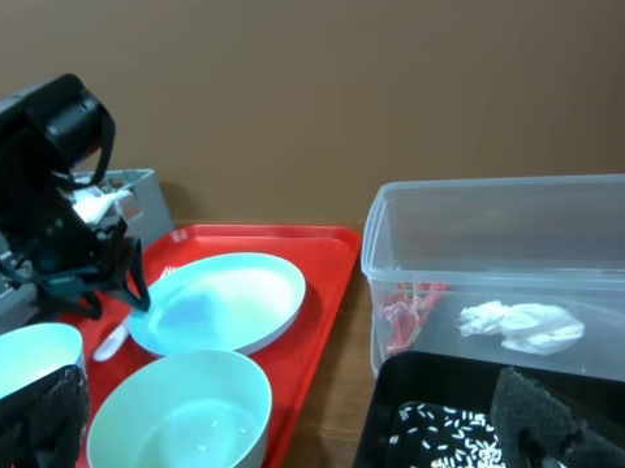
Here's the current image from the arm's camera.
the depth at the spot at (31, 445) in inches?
Approximately 2.9 inches.

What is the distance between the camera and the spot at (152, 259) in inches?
The camera is 22.7 inches from the spot at (152, 259).

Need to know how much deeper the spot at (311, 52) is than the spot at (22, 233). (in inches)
It's 8.2 inches deeper.

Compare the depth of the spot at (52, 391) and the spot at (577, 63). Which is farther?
Looks like the spot at (577, 63).

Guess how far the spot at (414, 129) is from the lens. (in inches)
Estimated at 21.5 inches.

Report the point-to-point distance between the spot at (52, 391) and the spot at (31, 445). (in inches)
About 0.4 inches.

